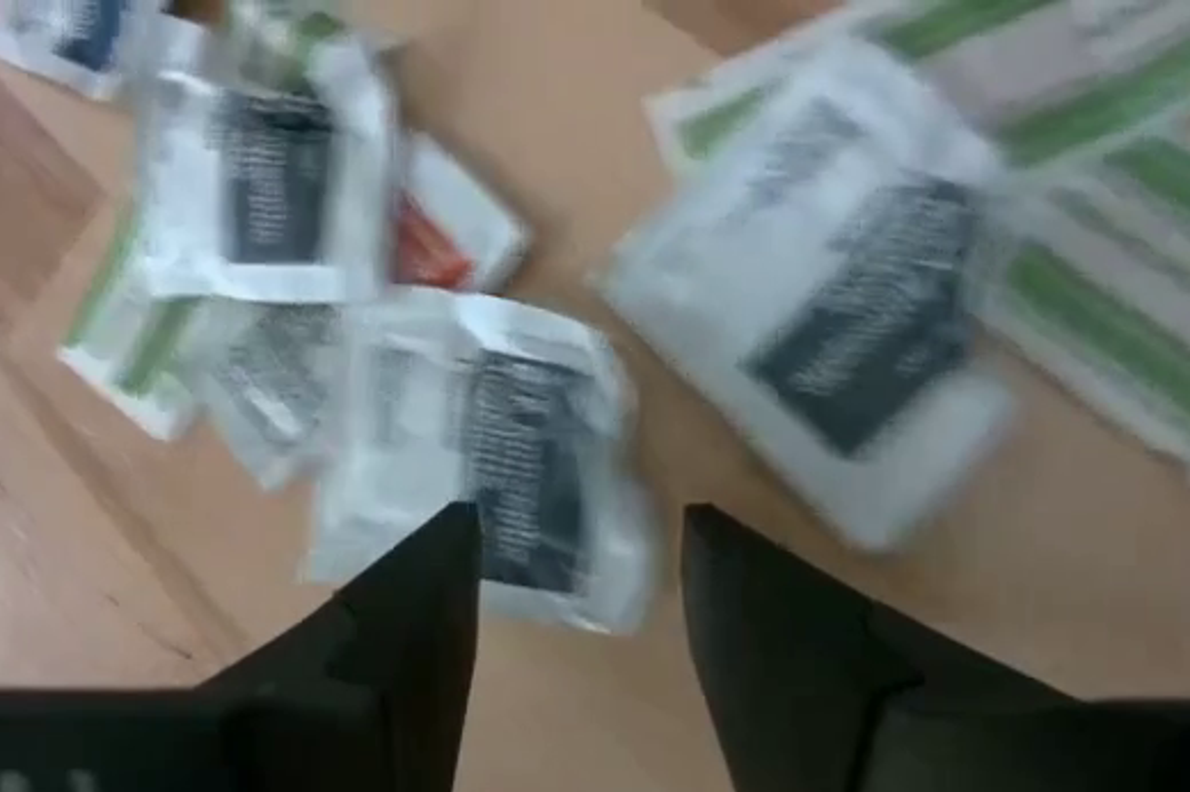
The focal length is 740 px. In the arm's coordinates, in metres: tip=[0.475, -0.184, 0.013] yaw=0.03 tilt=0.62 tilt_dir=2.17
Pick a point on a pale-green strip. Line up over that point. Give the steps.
Pale-green strip: at (1088, 317)
Where the gripper would land: (594, 547)
Error right in the image ≈ 0.063 m
Error up in the image ≈ 0.027 m
Image right, in the arm's axes = (cos(yaw), sin(yaw)) = (cos(0.03), sin(0.03)) = (1.000, 0.030)
Image up, in the arm's axes = (-sin(yaw), cos(yaw)) = (-0.030, 1.000)
Move = error right * image right + error up * image up = 0.063 * (1.000, 0.030) + 0.027 * (-0.030, 1.000) = (0.062, 0.029) m
Goal = tip + move = (0.475, -0.184) + (0.062, 0.029) = (0.537, -0.155) m
Distance to move = sqrt(0.062^2 + 0.029^2) = 0.068 m
Already lined up (within 0.02 m)? 0.068 >= 0.02, so no
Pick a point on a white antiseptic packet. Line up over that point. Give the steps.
White antiseptic packet: at (488, 397)
Where the gripper would land: (594, 547)
Error right in the image ≈ -0.011 m
Error up in the image ≈ 0.021 m
Image right, in the arm's axes = (cos(yaw), sin(yaw)) = (cos(0.03), sin(0.03)) = (1.000, 0.030)
Image up, in the arm's axes = (-sin(yaw), cos(yaw)) = (-0.030, 1.000)
Move = error right * image right + error up * image up = -0.011 * (1.000, 0.030) + 0.021 * (-0.030, 1.000) = (-0.012, 0.021) m
Goal = tip + move = (0.475, -0.184) + (-0.012, 0.021) = (0.463, -0.163) m
Distance to move = sqrt((-0.012)^2 + 0.021^2) = 0.024 m
Already lined up (within 0.02 m)? 0.024 >= 0.02, so no
